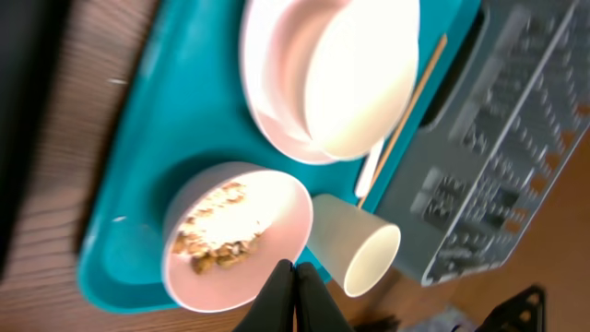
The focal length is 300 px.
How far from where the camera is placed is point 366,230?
26.9 cm

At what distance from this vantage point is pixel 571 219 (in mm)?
805

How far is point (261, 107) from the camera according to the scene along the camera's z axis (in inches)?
8.40

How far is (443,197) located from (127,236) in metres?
0.313

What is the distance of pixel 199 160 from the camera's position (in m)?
0.219

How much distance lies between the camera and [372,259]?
296 mm

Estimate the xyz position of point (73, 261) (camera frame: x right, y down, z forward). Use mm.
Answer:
(-148, 63, 197)

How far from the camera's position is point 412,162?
36.5 cm

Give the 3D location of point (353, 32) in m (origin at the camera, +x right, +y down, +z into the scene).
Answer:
(0.047, -0.109, 0.242)

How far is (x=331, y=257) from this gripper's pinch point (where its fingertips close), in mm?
193

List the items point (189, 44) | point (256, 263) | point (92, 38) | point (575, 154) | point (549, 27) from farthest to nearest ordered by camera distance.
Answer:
point (575, 154) > point (549, 27) > point (256, 263) > point (189, 44) > point (92, 38)

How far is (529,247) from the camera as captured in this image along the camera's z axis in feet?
2.811

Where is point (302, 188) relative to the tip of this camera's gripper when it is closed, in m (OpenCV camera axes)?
(0.006, -0.017, 0.133)

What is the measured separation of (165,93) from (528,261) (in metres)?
1.054

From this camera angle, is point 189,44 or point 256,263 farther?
point 256,263

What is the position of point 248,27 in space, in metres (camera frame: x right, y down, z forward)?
(-0.029, -0.084, 0.179)

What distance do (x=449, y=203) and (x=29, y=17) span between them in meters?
0.368

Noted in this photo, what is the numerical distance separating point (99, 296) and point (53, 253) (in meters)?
0.041

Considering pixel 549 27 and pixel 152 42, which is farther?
pixel 549 27

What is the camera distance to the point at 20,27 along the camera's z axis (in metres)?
0.138

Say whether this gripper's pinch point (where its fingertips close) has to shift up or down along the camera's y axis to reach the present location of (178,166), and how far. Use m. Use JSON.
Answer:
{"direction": "up", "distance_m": 0.034}

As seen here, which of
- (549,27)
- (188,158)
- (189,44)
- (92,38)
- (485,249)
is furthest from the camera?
(485,249)

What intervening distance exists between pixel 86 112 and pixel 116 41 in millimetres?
44

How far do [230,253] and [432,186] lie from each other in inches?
9.39

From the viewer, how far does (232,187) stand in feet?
0.713

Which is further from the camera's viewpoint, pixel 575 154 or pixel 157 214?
pixel 575 154

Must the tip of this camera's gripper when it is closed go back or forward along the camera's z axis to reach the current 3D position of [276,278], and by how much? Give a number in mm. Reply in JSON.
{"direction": "back", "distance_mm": 17}
